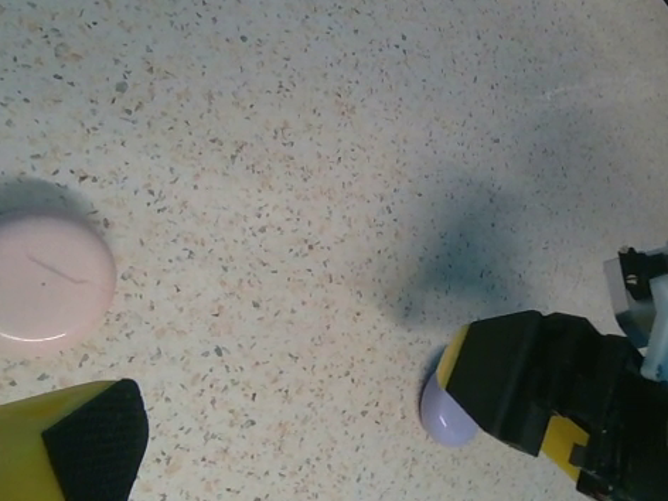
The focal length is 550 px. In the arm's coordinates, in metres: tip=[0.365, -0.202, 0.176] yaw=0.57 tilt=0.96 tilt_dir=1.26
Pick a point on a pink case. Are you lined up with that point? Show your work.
Pink case: at (29, 283)
Where the gripper would land if lowered vertically: (101, 326)
Error right in the picture ≈ -0.023 m
Error up in the picture ≈ 0.016 m
Picture right, in the arm's axes = (cos(yaw), sin(yaw)) = (cos(0.57), sin(0.57)) = (0.842, 0.540)
Picture up, in the arm's axes = (-sin(yaw), cos(yaw)) = (-0.540, 0.842)
Move = error right · picture right + error up · picture up = -0.023 · (0.842, 0.540) + 0.016 · (-0.540, 0.842) = (-0.028, 0.001) m
New position = tip + move = (0.365, -0.202) + (-0.028, 0.001) = (0.337, -0.201) m
Distance to move = √((-0.028)² + 0.001²) = 0.028 m
Lined up (within 0.02 m)? 0.028 ≥ 0.02, so no
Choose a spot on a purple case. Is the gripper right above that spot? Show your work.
Purple case: at (442, 411)
Where the gripper would land if lowered vertically: (101, 326)
Error right in the picture ≈ 0.198 m
Error up in the picture ≈ -0.071 m
Picture right, in the arm's axes = (cos(yaw), sin(yaw)) = (cos(0.57), sin(0.57)) = (0.842, 0.540)
Picture up, in the arm's axes = (-sin(yaw), cos(yaw)) = (-0.540, 0.842)
Move = error right · picture right + error up · picture up = 0.198 · (0.842, 0.540) + (-0.071) · (-0.540, 0.842) = (0.205, 0.047) m
New position = tip + move = (0.365, -0.202) + (0.205, 0.047) = (0.570, -0.155) m
Distance to move = √(0.205² + 0.047²) = 0.210 m
Lined up (within 0.02 m)? 0.210 ≥ 0.02, so no
